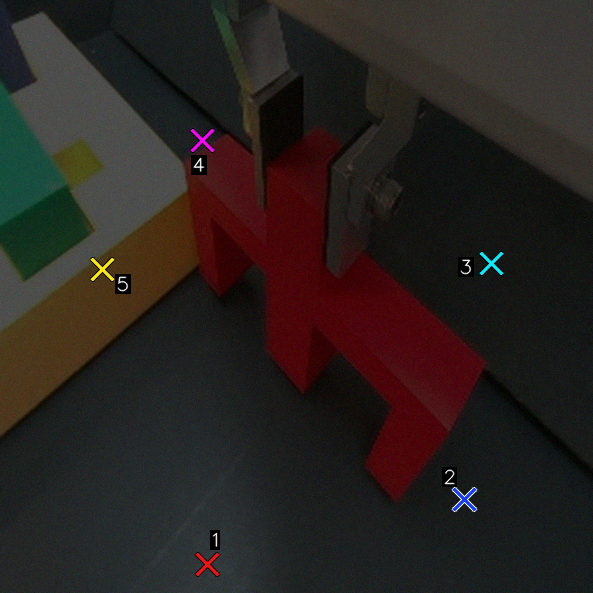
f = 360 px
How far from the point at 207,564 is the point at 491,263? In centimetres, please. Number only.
19.9
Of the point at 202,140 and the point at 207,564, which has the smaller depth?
point at 207,564
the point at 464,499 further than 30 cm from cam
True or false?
false
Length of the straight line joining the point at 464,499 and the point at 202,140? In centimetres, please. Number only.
28.4
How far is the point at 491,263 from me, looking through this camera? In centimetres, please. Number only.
21.2
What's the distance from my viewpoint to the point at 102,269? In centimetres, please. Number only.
19.5
